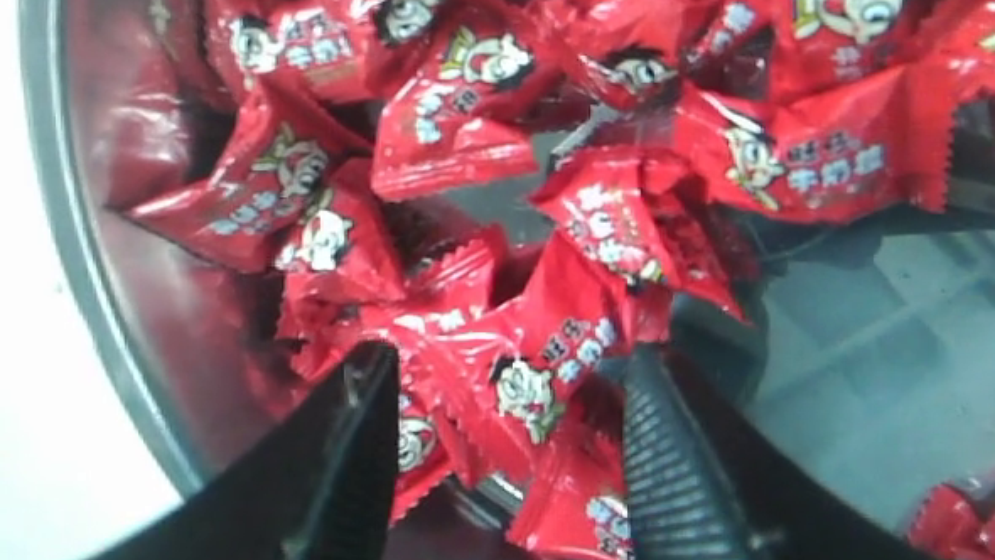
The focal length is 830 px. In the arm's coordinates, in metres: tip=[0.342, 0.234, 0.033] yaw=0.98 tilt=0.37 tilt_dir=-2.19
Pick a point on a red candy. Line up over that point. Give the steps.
Red candy: at (532, 375)
Spot straight below the gripper: (567, 323)
Error right in the picture ~ -0.004 m
Error up in the picture ~ -0.009 m
Picture right, in the arm's axes = (cos(yaw), sin(yaw)) = (cos(0.98), sin(0.98)) = (0.557, 0.830)
Picture up, in the arm's axes = (-sin(yaw), cos(yaw)) = (-0.830, 0.557)
Move = error right * picture right + error up * picture up = -0.004 * (0.557, 0.830) + (-0.009) * (-0.830, 0.557) = (0.005, -0.008) m
Goal = tip + move = (0.342, 0.234) + (0.005, -0.008) = (0.347, 0.226) m
Distance to move = sqrt(0.005**2 + (-0.008)**2) = 0.009 m
Lined up before the move (within 0.02 m)? 0.009 < 0.02, so yes
